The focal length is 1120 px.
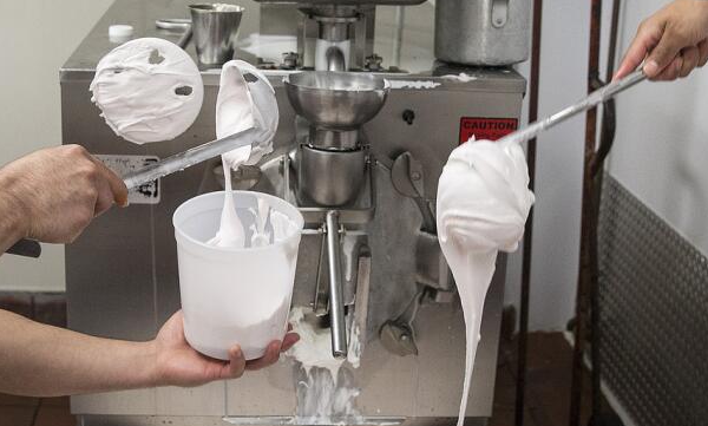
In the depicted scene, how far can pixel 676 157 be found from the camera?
10.9 feet

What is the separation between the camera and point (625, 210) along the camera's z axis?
3.78 meters

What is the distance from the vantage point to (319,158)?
1.89m

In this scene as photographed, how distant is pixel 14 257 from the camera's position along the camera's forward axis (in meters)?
4.09

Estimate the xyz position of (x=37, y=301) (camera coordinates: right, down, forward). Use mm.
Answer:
(-1194, 334, 4156)

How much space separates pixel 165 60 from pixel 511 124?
72 cm

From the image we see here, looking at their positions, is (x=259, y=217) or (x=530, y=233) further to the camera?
(x=530, y=233)

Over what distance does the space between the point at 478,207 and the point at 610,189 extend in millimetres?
2593

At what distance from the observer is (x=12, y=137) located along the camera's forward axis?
4.05 meters

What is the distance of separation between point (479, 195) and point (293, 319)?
737 mm

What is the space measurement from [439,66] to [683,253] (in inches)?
54.1

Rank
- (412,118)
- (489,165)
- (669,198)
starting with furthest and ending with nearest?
(669,198) > (412,118) > (489,165)

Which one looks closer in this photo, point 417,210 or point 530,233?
point 417,210

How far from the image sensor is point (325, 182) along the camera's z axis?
1903mm

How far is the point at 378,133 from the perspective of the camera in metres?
2.05

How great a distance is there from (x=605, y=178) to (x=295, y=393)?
2.12m

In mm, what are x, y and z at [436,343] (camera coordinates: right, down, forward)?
(161, 259, 2195)

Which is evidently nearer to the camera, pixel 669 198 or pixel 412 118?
pixel 412 118

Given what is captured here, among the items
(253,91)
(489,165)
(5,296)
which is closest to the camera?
(489,165)

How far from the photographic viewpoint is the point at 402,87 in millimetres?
2045

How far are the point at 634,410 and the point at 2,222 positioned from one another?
286 centimetres

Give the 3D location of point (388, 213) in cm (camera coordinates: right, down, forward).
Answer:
(6, 0, 207)

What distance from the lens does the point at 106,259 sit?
212cm
